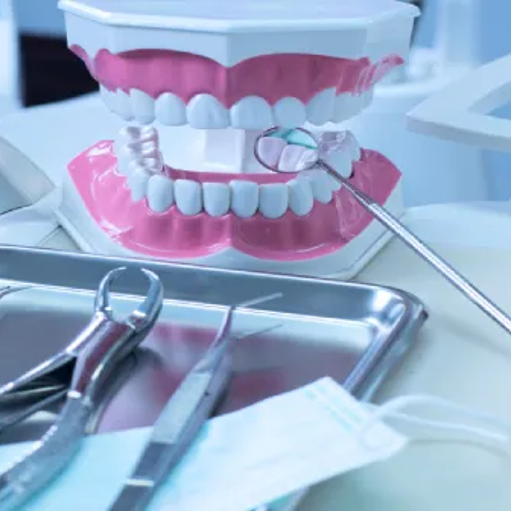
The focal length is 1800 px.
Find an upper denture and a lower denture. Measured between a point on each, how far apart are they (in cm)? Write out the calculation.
Upper denture: at (234, 76), depth: about 59.0 cm
Lower denture: at (224, 227), depth: about 61.0 cm
Gap across the image: about 4.9 cm
Depth gap = 61.0 - 59.0 = 2.0 cm
Distance = sqrt(gap across the image^2 + depth gap^2) = sqrt(4.9^2 + 2.0^2) = 5.3 cm
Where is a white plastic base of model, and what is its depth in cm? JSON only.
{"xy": [239, 259], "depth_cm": 60.4}
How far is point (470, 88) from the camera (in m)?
0.68
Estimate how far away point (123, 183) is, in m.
0.64
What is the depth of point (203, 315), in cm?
57.2
